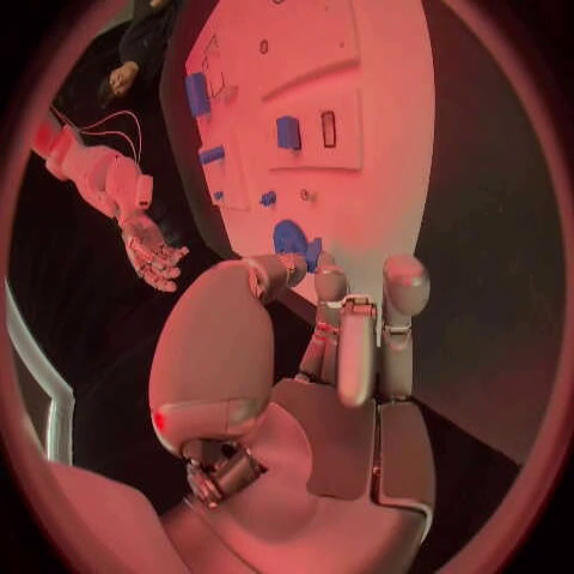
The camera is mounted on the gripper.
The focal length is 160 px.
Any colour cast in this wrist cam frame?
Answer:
Yes, a strong red/pink tint
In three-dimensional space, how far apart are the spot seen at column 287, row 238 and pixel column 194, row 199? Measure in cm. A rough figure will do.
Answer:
49 cm
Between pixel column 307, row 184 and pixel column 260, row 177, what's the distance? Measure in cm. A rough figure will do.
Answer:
8 cm
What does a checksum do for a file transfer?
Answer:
It lets the receiver detect whether the data was corrupted along the way.
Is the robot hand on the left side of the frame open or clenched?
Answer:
It is open, with its fingers extended.
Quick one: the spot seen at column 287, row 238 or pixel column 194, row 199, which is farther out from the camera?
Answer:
pixel column 194, row 199
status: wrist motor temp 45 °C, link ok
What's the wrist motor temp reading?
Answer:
45 °C
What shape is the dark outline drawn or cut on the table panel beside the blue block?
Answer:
It is a narrow rectangle with slightly rounded corners.
